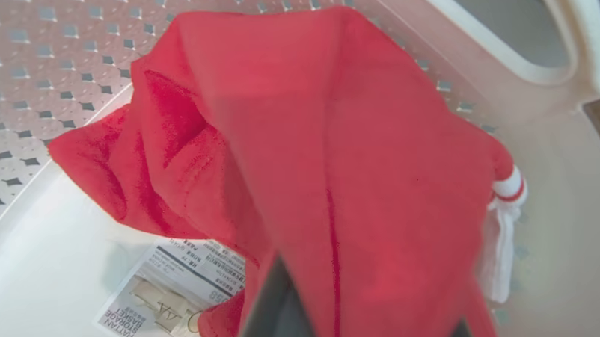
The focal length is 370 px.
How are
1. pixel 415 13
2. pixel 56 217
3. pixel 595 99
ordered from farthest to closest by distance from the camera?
pixel 56 217
pixel 415 13
pixel 595 99

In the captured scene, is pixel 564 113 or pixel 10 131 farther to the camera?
pixel 10 131

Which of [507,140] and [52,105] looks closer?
[507,140]

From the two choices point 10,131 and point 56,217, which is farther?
point 56,217

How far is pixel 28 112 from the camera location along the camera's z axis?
0.159 m

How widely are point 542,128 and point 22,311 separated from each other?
0.272m

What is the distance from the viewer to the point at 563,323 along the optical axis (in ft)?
0.429

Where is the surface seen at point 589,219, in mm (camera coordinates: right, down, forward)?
(103, 19, 122)

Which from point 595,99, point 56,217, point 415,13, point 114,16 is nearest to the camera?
point 595,99

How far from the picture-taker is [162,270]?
0.233 m

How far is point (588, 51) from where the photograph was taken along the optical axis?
8.8 cm

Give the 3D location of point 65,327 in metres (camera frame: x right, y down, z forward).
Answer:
(-0.129, 0.088, 0.229)

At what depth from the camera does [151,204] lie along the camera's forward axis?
0.559 ft

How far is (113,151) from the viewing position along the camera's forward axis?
6.87 inches

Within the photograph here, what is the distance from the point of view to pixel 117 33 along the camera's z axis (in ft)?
0.523

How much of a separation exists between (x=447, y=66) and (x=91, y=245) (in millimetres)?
214

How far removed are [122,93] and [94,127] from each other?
0.023 meters

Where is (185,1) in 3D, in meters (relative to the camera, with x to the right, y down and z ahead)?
(-0.050, -0.074, 0.160)

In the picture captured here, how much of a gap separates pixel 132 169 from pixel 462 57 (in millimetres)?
142

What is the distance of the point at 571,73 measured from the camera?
0.099m

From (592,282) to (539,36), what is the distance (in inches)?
9.41

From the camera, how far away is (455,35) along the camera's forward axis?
0.390 feet

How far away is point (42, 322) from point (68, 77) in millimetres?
146
